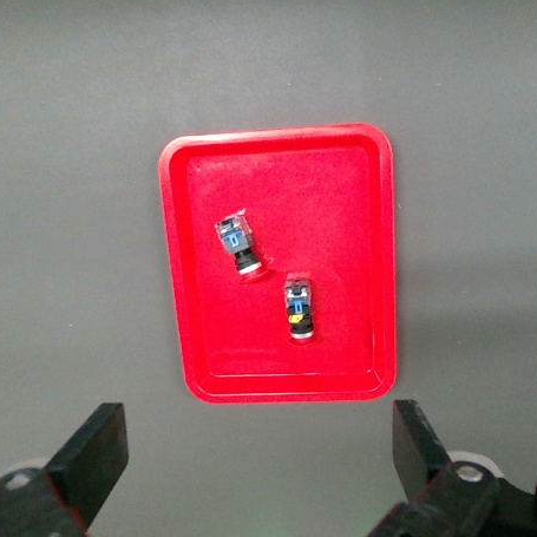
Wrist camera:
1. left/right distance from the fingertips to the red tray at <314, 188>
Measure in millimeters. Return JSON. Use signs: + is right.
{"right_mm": 38}
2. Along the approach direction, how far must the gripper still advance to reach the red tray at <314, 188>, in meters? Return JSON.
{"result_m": 0.387}
